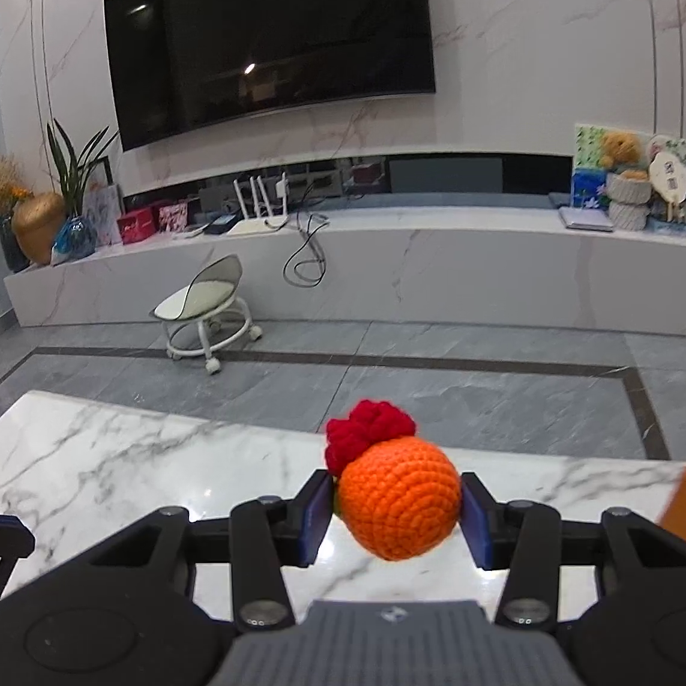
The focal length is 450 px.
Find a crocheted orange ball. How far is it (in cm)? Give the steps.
Pixel: (399, 487)
Edge pixels: (340, 511), (437, 448)
Size in the image = √((437 - 340)² + (511 - 448)²) = 116 px
Real size ≈ 3.3 cm
Distance from the camera = focal length · real size / size in the image = 450 · 3.3 / 116 = 12.8 cm
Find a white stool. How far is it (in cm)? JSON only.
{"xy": [209, 303], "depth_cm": 124.7}
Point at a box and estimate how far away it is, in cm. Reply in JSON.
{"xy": [135, 225], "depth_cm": 157.7}
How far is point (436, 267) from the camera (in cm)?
130.9
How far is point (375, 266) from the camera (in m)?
1.342
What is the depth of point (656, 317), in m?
1.231
